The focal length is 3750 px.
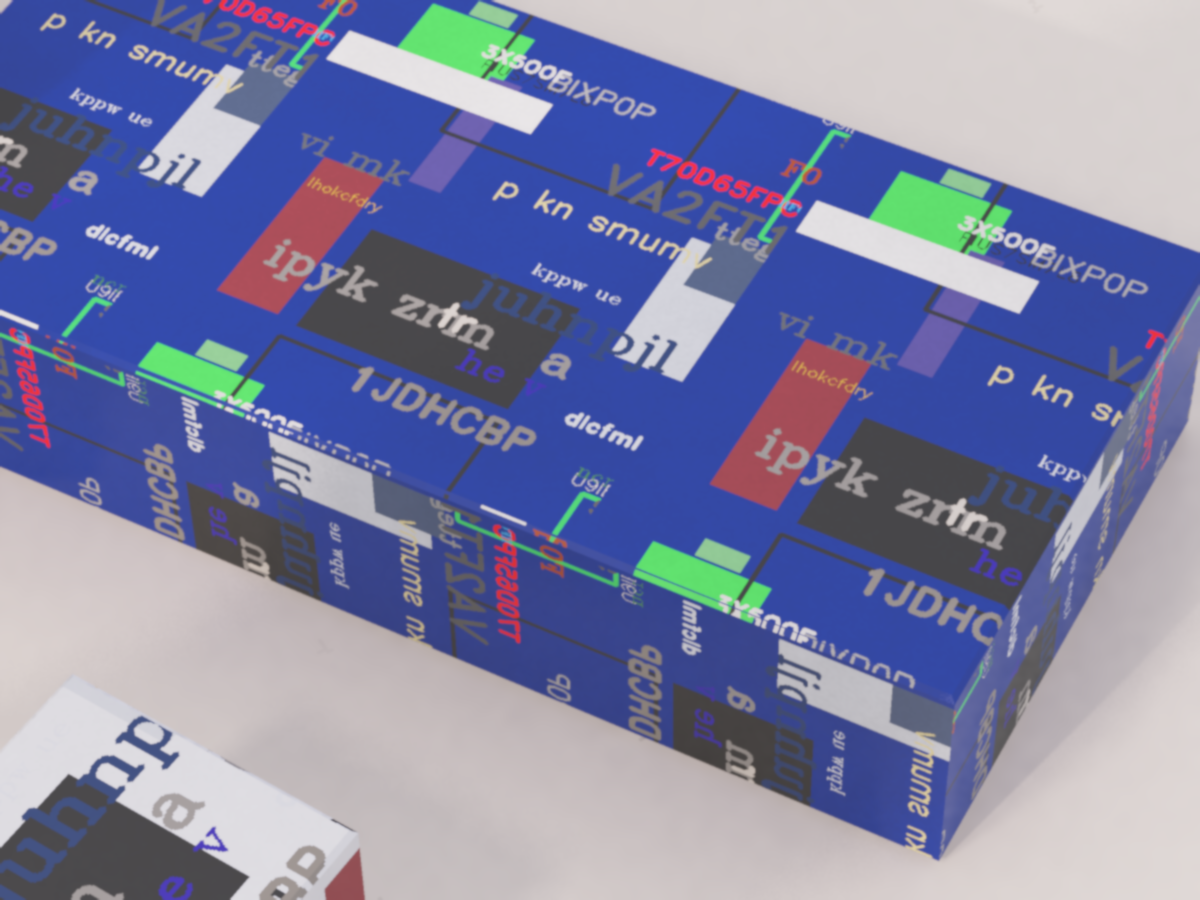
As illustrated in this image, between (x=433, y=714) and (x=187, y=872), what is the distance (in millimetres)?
73

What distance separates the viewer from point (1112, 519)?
0.55m

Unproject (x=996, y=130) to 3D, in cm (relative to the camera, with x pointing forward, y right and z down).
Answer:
(61.5, 6.5, -5.2)

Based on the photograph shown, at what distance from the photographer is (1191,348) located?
55.3 centimetres

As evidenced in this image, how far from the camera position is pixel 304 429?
0.52 metres

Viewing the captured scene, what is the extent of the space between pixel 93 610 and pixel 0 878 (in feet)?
0.28

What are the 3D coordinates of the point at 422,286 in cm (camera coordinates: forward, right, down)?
(54.2, -2.6, -2.4)

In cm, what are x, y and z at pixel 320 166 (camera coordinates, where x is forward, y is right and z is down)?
(55.8, -4.2, -4.2)

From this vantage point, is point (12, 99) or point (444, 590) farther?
point (12, 99)

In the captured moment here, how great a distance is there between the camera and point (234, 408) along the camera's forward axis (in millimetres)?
527

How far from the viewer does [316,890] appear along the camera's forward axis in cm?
47.5

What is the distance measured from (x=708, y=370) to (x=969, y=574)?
0.167 feet

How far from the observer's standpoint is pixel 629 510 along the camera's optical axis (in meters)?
0.51

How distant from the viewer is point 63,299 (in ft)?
1.77

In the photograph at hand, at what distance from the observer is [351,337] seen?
53.6cm

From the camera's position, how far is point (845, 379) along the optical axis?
1.736 ft

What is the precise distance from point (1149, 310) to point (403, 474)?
110mm

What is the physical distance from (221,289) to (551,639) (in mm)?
70

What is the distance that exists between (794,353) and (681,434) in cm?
2.2
